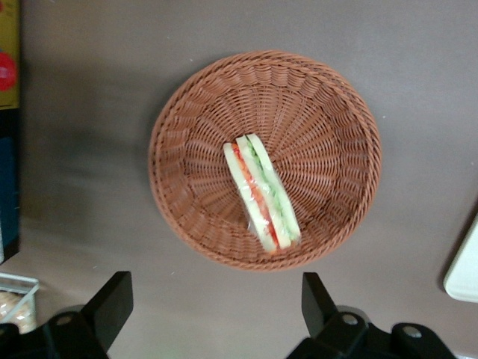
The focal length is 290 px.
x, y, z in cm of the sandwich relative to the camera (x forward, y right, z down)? (34.0, 3.1, 2.4)
